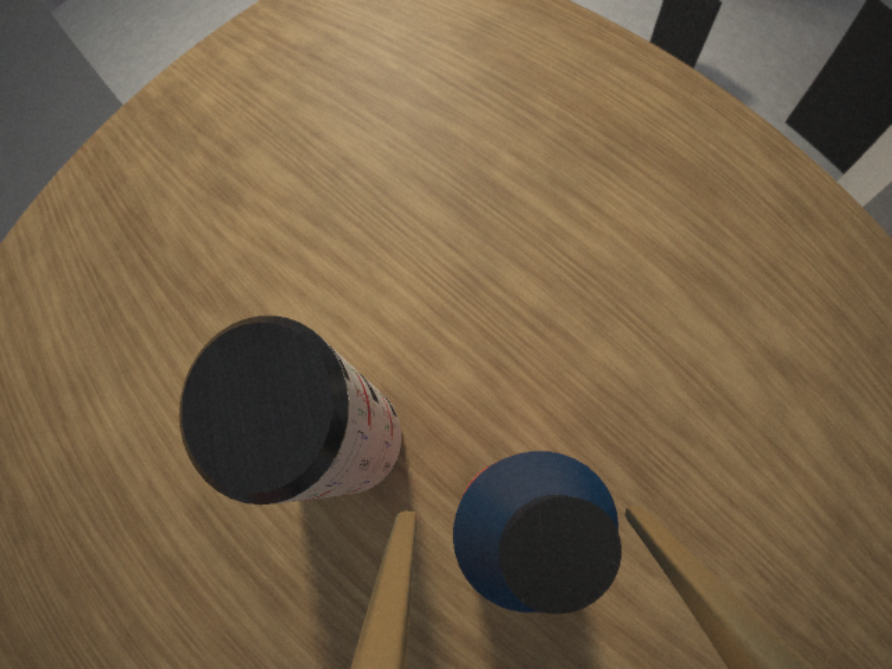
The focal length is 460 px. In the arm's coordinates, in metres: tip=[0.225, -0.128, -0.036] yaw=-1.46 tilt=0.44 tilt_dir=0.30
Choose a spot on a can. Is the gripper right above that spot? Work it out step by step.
Can: at (283, 416)
Going straight down, the gripper lands at: (514, 508)
Gap right in the picture ≈ -0.076 m
Gap up in the picture ≈ 0.029 m
Picture right, in the arm's axes = (cos(yaw), sin(yaw)) = (cos(-1.46), sin(-1.46)) = (0.111, -0.994)
Picture up, in the arm's axes = (-sin(yaw), cos(yaw)) = (0.994, 0.111)
Move = gap right × picture right + gap up × picture up = -0.076 × (0.111, -0.994) + 0.029 × (0.994, 0.111) = (0.020, 0.079) m
Goal = tip + move = (0.225, -0.128) + (0.020, 0.079) = (0.245, -0.049) m
Distance to move = √(0.020² + 0.079²) = 0.081 m
Lined up (within 0.02 m)? 0.081 ≥ 0.02, so no
